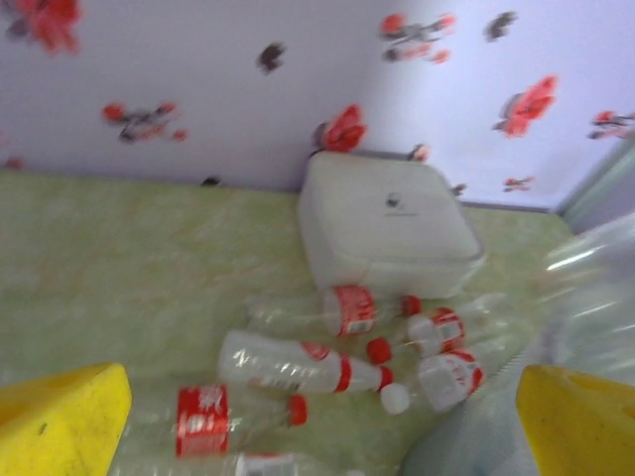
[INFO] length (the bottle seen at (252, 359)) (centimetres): 20.5
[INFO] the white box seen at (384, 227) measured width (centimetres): 27.3
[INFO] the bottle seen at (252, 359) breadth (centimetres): 5.2
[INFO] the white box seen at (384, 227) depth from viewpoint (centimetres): 55.5
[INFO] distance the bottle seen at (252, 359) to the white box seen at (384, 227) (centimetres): 26.1
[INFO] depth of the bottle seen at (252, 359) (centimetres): 40.9
